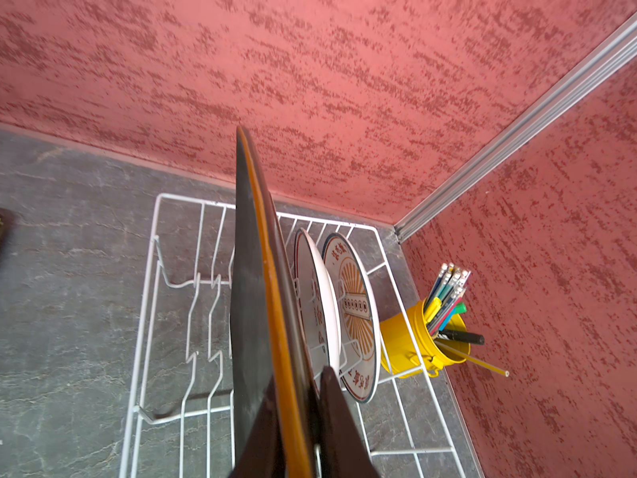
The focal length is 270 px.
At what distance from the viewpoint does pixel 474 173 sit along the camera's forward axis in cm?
59.6

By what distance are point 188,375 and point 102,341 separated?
10.3cm

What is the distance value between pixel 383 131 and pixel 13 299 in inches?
21.84

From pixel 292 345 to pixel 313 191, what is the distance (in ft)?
1.730

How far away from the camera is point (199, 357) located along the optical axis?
332mm

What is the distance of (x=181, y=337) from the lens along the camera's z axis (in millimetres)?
332

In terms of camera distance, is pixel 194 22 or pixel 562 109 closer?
pixel 194 22

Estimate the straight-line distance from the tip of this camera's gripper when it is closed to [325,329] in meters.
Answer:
0.152

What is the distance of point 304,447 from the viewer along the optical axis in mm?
64

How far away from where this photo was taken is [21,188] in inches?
12.54

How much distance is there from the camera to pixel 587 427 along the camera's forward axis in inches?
16.57

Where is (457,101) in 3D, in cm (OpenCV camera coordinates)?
(23.4, -22.0, 47.2)

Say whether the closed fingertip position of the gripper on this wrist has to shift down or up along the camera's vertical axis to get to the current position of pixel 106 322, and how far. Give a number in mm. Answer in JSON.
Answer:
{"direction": "down", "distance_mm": 43}

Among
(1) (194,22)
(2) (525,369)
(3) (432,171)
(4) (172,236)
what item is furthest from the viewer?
(3) (432,171)

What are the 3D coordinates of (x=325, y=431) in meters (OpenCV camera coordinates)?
(0.001, 0.045, 0.069)

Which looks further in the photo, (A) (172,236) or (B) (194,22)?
(A) (172,236)

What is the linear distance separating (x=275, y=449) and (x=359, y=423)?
39.3 centimetres

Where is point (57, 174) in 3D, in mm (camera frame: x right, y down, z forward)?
(-370, -85, 350)

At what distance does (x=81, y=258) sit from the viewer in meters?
0.316

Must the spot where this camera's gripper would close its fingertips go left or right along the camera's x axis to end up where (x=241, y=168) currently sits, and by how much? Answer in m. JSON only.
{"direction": "left", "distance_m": 0.026}

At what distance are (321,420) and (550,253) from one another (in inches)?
22.29

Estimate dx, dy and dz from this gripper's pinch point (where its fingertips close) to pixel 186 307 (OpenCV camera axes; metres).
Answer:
(-0.172, 0.038, 0.257)

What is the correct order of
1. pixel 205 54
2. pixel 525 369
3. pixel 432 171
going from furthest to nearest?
pixel 432 171 > pixel 525 369 > pixel 205 54

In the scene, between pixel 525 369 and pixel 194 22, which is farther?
pixel 525 369

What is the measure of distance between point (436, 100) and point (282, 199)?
0.321 meters

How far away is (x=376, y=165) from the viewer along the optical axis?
55.8 centimetres

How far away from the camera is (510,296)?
0.527 metres
